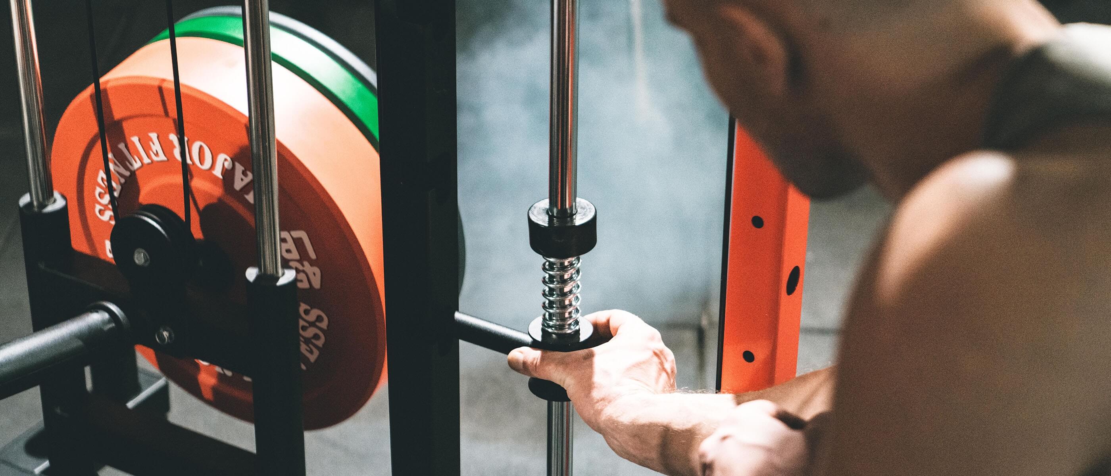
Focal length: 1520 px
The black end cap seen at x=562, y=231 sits 139.9 centimetres from the camera.
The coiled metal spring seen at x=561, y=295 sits 144.7 centimetres from the camera.
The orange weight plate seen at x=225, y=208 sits 165.7 centimetres from the camera.
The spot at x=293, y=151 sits 162.7 centimetres from the camera.
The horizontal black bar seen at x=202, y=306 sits 156.9 centimetres from the camera.
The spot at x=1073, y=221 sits 101.1 centimetres from the camera.
